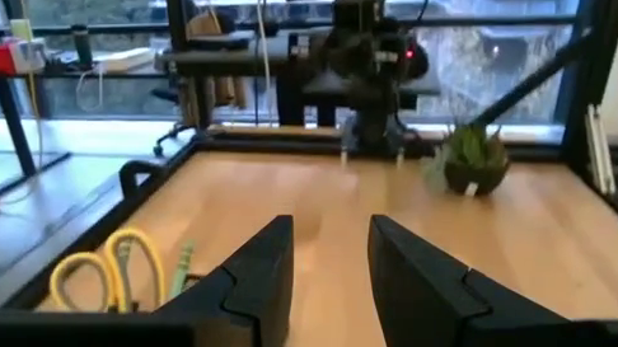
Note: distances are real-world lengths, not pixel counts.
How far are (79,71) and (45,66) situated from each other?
0.266m

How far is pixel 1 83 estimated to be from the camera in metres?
2.585

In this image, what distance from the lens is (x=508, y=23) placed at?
9.957 ft

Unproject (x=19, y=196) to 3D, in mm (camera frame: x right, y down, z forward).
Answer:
(-1814, 145, 2498)

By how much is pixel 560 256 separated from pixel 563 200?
6.63 inches

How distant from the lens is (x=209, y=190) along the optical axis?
0.696 m

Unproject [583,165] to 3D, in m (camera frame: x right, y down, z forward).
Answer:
(0.482, -0.013, 0.736)

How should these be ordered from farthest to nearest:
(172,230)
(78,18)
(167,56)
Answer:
1. (78,18)
2. (167,56)
3. (172,230)

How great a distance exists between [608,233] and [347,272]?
363 mm

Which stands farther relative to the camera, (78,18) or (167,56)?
(78,18)

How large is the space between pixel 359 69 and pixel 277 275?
551 mm

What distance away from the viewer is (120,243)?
0.286 m

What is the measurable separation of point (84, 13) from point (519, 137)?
349.2 centimetres

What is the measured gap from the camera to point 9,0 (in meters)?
3.238

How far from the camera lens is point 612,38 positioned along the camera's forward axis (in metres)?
0.648

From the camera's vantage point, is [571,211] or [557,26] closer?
[571,211]

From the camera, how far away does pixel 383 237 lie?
9.4cm

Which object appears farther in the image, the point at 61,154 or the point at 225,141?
the point at 61,154

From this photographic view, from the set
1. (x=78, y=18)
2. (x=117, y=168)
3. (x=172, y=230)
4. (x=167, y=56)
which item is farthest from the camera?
(x=78, y=18)

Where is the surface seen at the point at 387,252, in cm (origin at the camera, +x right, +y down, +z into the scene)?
(1.7, 1.7, 9.1)

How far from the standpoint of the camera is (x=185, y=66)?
45.35 inches

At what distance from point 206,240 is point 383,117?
413mm

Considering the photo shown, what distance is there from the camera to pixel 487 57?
314.5 cm
